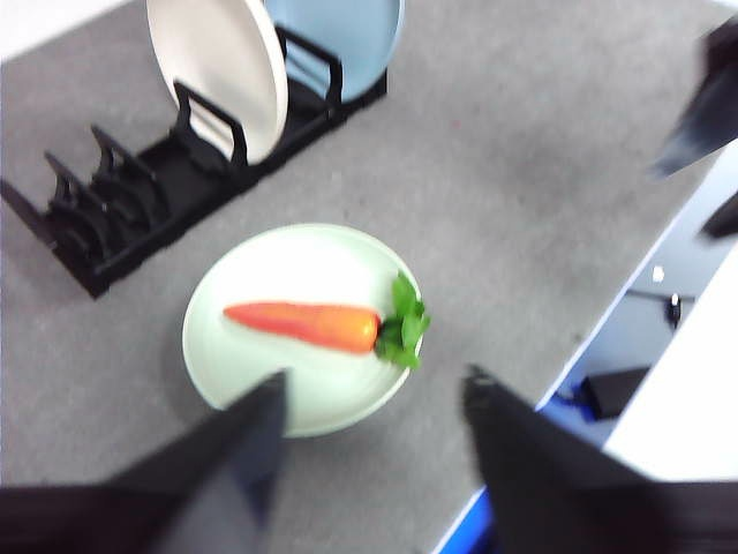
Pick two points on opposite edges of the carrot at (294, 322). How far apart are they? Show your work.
True span ≈ 13.8 cm
Opposite edges: (224, 314), (377, 332)
Span in pixels = sqrt((377 - 224)^2 + (332 - 314)^2) = 154 px
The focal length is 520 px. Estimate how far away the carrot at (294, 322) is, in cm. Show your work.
Distance = focal length * true span / span in pixels = 520 * 13.8 / 154 = 46.6 cm
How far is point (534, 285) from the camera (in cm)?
49.5
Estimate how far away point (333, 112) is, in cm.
61.2
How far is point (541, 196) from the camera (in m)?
0.556
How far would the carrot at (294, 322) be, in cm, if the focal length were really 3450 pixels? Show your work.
Distance = focal length * true span / span in pixels = 3450 * 13.8 / 154 = 309.2 cm
